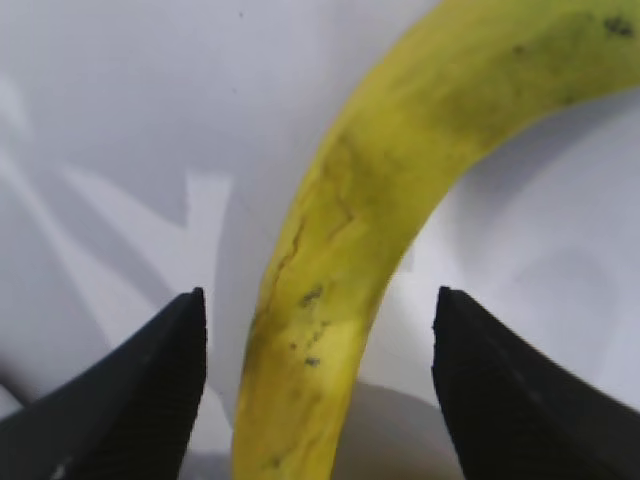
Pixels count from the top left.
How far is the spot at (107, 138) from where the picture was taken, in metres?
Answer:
0.156 m
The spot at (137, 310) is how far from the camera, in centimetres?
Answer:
17.4 cm
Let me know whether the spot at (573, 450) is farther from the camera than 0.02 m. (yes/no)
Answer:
yes
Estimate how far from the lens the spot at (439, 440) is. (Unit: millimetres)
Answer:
164 mm
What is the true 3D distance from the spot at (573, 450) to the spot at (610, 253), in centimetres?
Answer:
8.9 cm
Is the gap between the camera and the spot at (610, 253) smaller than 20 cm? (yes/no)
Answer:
yes
